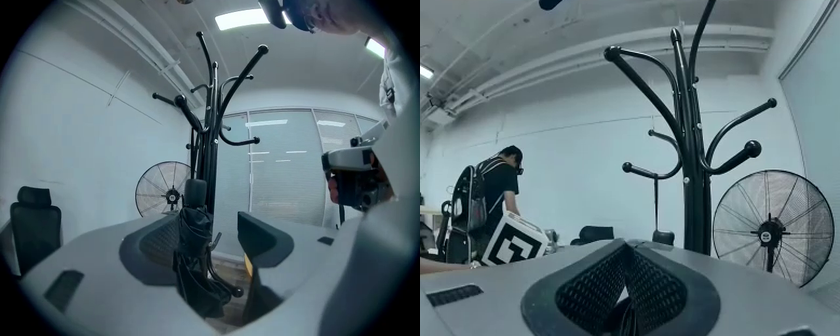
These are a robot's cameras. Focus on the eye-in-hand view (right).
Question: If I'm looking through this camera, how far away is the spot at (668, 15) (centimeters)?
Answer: 155.1 centimeters or so.

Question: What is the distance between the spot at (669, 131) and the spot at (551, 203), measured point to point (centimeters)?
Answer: Approximately 152.4 centimeters.

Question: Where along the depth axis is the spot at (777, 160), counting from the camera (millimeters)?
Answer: Somewhere near 1289 millimeters.

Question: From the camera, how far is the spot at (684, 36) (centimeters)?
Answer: It's roughly 123.0 centimeters from the lens.

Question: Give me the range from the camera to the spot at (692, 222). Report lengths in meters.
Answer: Its depth is about 0.277 meters.

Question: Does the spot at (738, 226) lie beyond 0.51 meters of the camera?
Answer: Yes.

